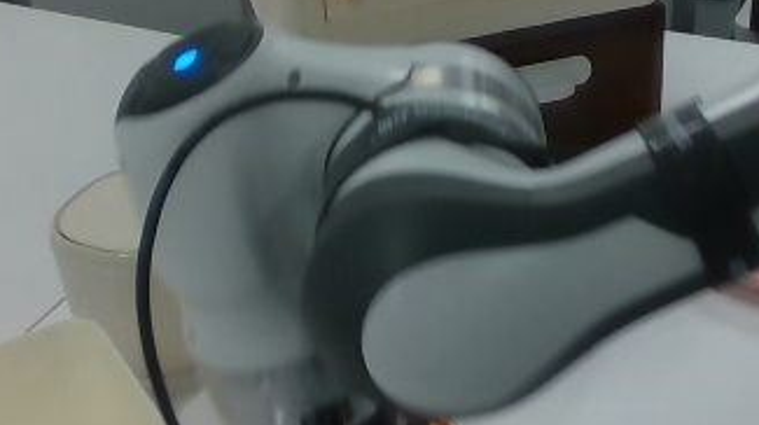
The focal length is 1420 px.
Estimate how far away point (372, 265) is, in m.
0.495
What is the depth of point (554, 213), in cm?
48.9
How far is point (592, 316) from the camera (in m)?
0.504
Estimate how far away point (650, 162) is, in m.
0.487
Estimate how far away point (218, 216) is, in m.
0.572
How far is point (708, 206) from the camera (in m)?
0.489
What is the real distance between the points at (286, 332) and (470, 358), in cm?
12.8
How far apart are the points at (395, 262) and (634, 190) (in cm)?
8.5
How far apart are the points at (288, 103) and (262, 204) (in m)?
0.042
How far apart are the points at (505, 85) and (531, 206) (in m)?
0.108
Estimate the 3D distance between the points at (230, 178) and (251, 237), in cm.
2.8
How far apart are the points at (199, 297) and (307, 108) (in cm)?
9.5
